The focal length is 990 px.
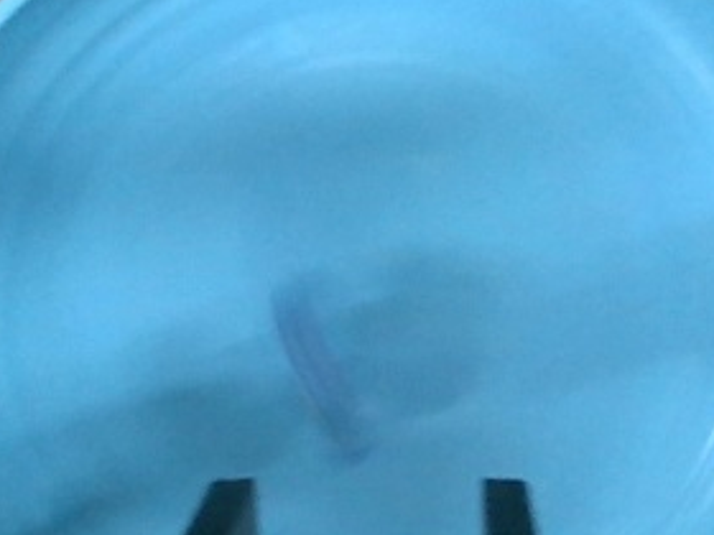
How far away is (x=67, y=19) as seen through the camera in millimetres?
182

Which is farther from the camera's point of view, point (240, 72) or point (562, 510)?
point (562, 510)

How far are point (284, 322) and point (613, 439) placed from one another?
8.0cm

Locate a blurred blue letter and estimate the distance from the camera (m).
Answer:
(327, 365), 0.218 m

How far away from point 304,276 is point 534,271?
0.05 m

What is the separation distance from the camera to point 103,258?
0.21m

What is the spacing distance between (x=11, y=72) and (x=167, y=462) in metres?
0.09

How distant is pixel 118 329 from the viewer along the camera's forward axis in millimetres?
212

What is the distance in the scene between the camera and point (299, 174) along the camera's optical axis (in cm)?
20.6

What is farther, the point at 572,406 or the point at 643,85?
the point at 572,406

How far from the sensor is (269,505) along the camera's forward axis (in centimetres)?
22.6

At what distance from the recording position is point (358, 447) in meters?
0.22

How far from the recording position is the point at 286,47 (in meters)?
0.20

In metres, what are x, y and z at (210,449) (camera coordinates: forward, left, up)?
(0.222, 0.031, -0.039)

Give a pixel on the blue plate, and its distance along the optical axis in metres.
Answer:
(373, 49), 0.198 metres

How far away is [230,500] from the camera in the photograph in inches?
6.23

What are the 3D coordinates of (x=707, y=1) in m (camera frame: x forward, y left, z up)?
(0.182, -0.068, 0.051)

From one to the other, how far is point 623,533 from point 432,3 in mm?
129
